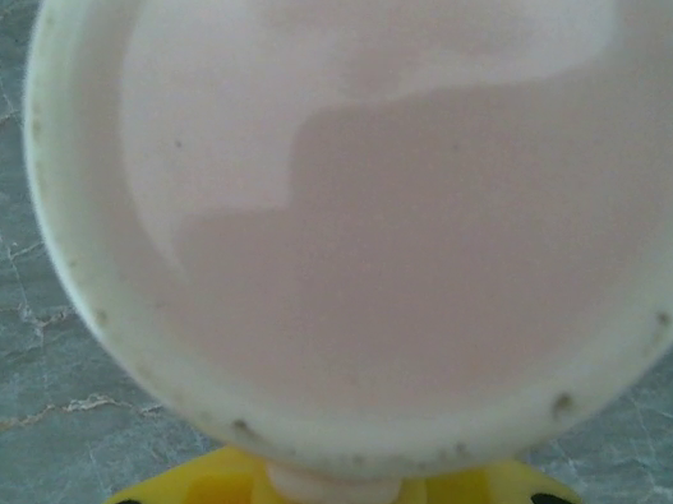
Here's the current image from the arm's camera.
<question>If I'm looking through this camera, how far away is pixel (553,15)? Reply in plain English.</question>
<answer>Along the camera's viewing axis, pixel (553,15) is 3.5cm out.</answer>
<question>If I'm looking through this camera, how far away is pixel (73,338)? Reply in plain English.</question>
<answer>Along the camera's viewing axis, pixel (73,338) is 14.5cm out.</answer>
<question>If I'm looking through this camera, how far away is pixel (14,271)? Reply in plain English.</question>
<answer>Along the camera's viewing axis, pixel (14,271) is 14.6cm out.</answer>
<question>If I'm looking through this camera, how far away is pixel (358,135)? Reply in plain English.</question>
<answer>Along the camera's viewing axis, pixel (358,135) is 3.6cm out.</answer>
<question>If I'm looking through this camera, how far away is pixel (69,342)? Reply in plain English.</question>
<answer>Along the camera's viewing axis, pixel (69,342) is 14.5cm out.</answer>
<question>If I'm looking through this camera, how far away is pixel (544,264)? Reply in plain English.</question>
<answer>Along the camera's viewing axis, pixel (544,264) is 3.7cm out.</answer>
